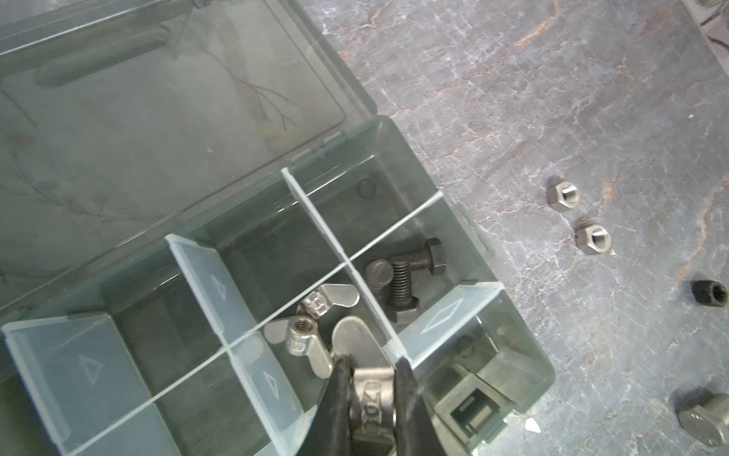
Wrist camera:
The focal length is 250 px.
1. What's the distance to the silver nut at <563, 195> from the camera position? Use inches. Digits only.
9.4
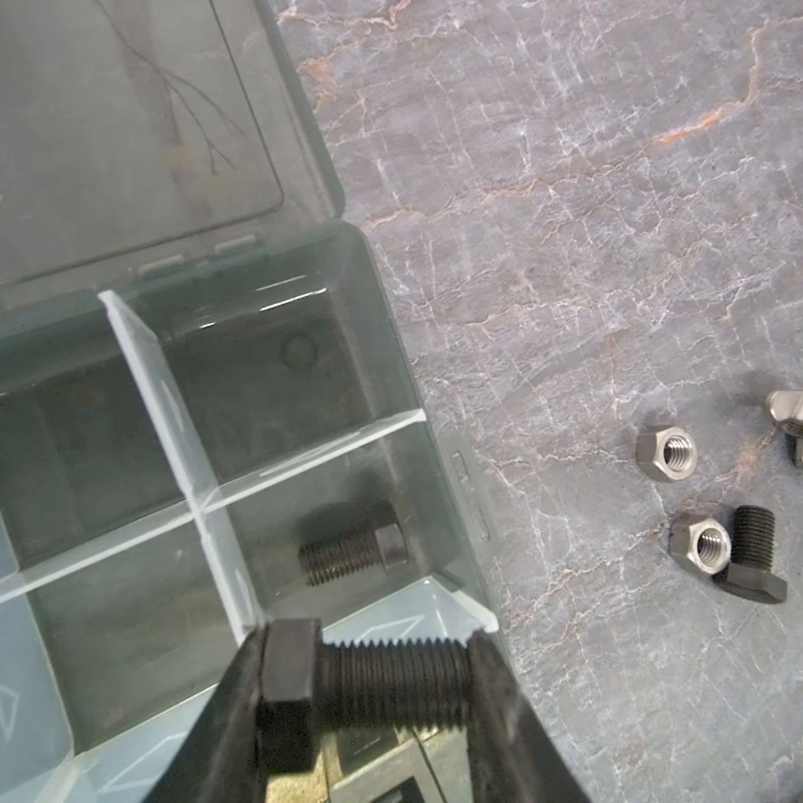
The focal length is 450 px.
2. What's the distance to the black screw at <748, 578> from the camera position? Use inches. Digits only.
8.2
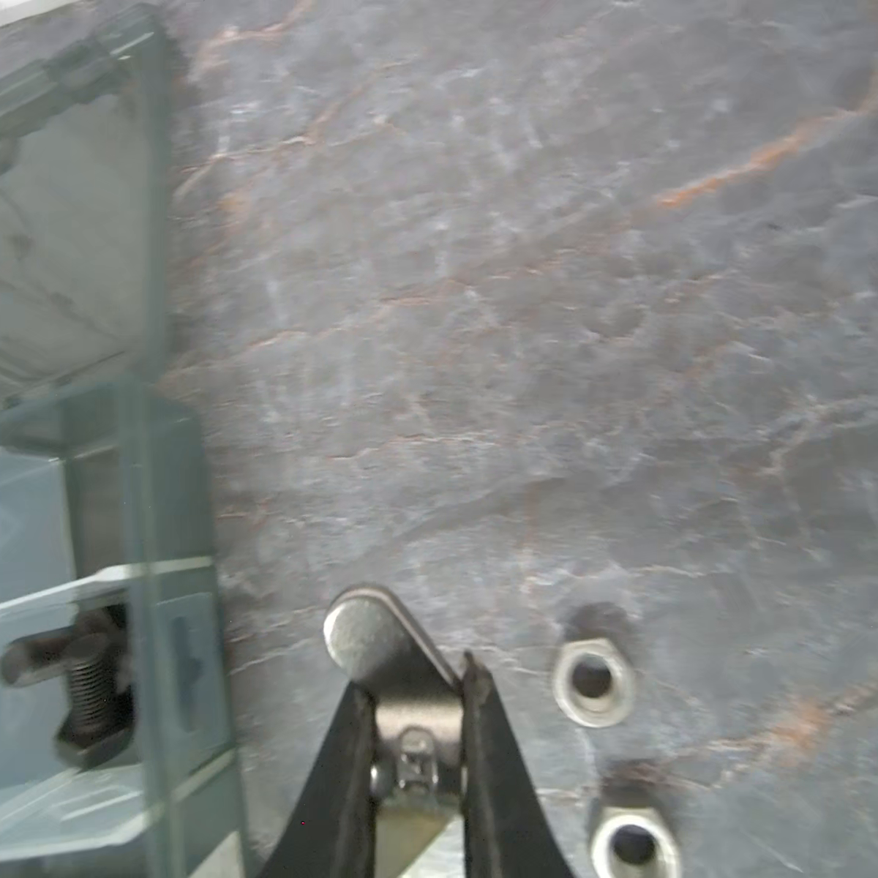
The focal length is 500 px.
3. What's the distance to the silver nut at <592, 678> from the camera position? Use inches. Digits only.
6.3
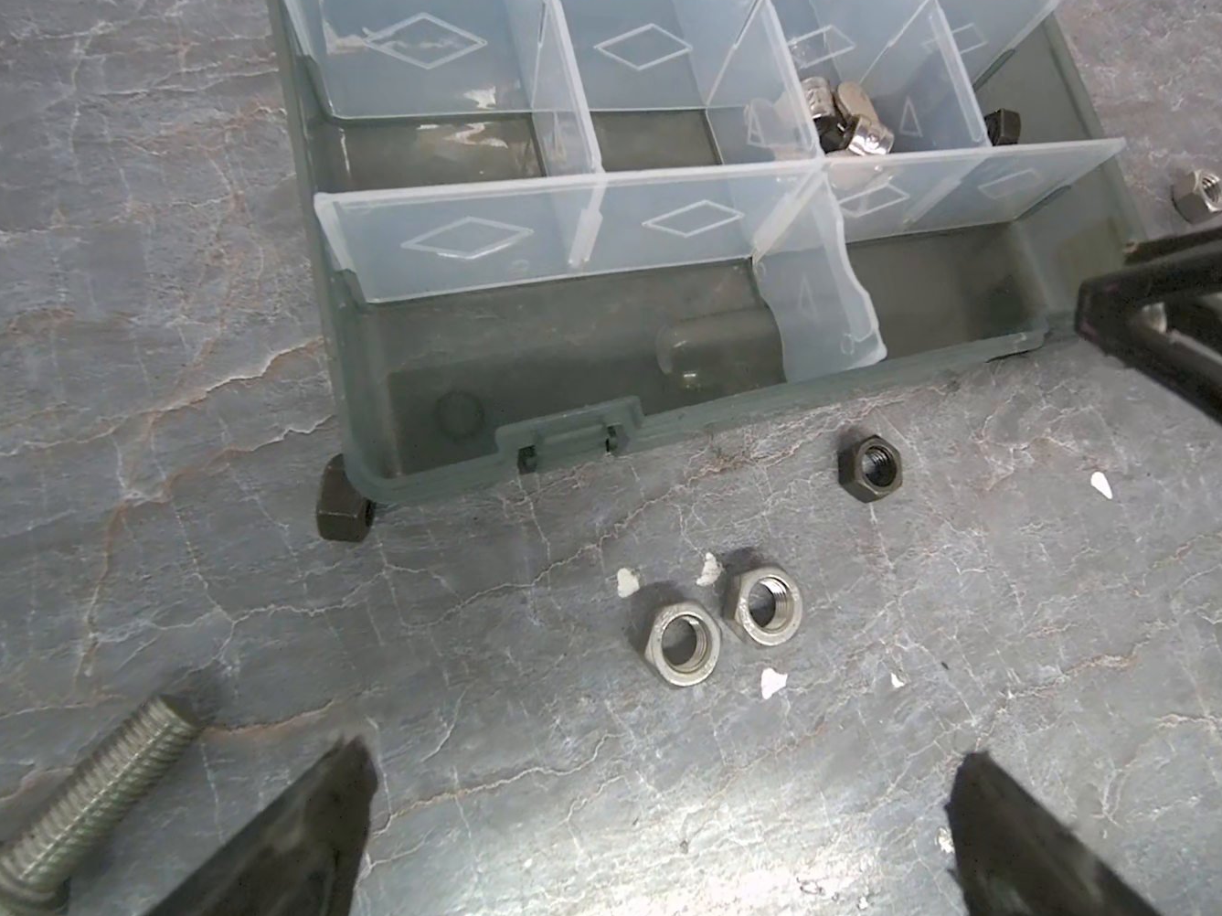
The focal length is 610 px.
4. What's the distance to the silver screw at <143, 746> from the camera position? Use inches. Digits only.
5.8
